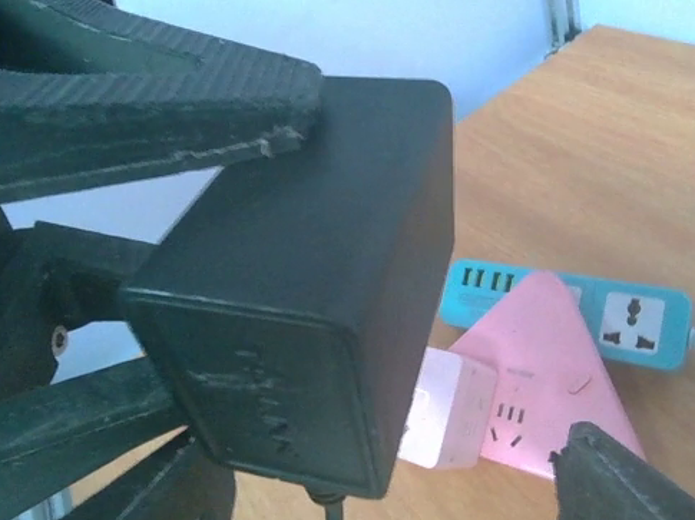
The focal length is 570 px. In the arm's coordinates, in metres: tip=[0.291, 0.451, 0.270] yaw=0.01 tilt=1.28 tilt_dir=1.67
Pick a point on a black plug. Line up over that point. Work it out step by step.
Black plug: pixel (280, 308)
Spot straight below the gripper: (396, 453)
Offset right in the image ~ 0.005 m (as if seen from straight overhead; perspective puts the point's pixel left of the landing spot)
Offset up in the image ~ -0.011 m (as if seen from straight overhead; perspective puts the point's pixel above the landing spot)
Image right, in the arm's axes = (cos(yaw), sin(yaw)) = (cos(0.01), sin(0.01)) = (1.000, 0.010)
Image up, in the arm's axes = (-sin(yaw), cos(yaw)) = (-0.010, 1.000)
Move = offset right * image right + offset up * image up = 0.005 * (1.000, 0.010) + (-0.011) * (-0.010, 1.000) = (0.005, -0.011) m
Target = tip + move = (0.291, 0.451) + (0.005, -0.011) = (0.296, 0.440) m
Length of the move = sqrt(0.005**2 + (-0.011)**2) = 0.012 m
Lined up before moving (within 0.02 m)? 0.012 < 0.02, so yes
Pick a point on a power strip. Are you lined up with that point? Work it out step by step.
Power strip: pixel (641, 323)
Spot straight below the gripper: (396, 453)
Offset right in the image ~ 0.088 m
Offset up in the image ~ 0.171 m
Image right, in the arm's axes = (cos(yaw), sin(yaw)) = (cos(0.01), sin(0.01)) = (1.000, 0.010)
Image up, in the arm's axes = (-sin(yaw), cos(yaw)) = (-0.010, 1.000)
Move = offset right * image right + offset up * image up = 0.088 * (1.000, 0.010) + 0.171 * (-0.010, 1.000) = (0.086, 0.172) m
Target = tip + move = (0.291, 0.451) + (0.086, 0.172) = (0.377, 0.623) m
Length of the move = sqrt(0.086**2 + 0.172**2) = 0.192 m
Lined up (within 0.02 m)? 0.192 >= 0.02, so no
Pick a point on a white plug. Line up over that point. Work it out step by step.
White plug: pixel (456, 387)
Spot straight below the gripper: (396, 453)
Offset right in the image ~ -0.018 m (as if seen from straight overhead; perspective puts the point's pixel right of the landing spot)
Offset up in the image ~ 0.115 m
Image right, in the arm's axes = (cos(yaw), sin(yaw)) = (cos(0.01), sin(0.01)) = (1.000, 0.010)
Image up, in the arm's axes = (-sin(yaw), cos(yaw)) = (-0.010, 1.000)
Move = offset right * image right + offset up * image up = -0.018 * (1.000, 0.010) + 0.115 * (-0.010, 1.000) = (-0.019, 0.115) m
Target = tip + move = (0.291, 0.451) + (-0.019, 0.115) = (0.272, 0.566) m
Length of the move = sqrt((-0.019)**2 + 0.115**2) = 0.117 m
Lined up before moving (within 0.02 m)? 0.117 >= 0.02, so no
